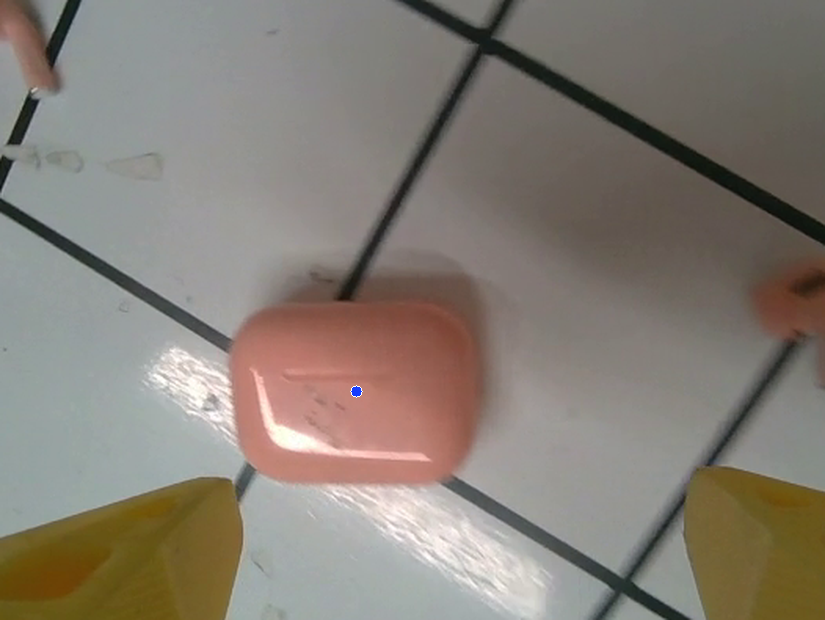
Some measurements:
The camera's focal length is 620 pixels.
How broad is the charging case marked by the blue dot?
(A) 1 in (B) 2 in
B
